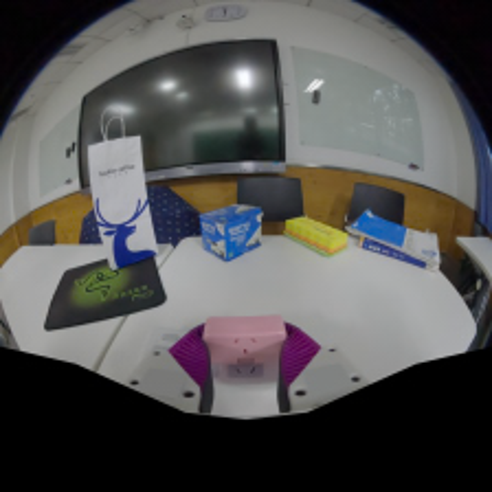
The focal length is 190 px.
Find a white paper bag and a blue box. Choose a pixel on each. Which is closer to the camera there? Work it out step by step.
White paper bag: pixel (119, 200), depth ≈ 33.4 cm
Blue box: pixel (227, 233), depth ≈ 38.1 cm
Comparison: 33.4 < 38.1
Answer: white paper bag
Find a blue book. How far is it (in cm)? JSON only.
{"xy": [365, 242], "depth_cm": 43.0}
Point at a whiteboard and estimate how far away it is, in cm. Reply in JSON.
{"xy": [361, 110], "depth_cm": 105.8}
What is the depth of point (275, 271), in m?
0.369
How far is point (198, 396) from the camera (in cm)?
6.2
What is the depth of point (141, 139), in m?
1.115
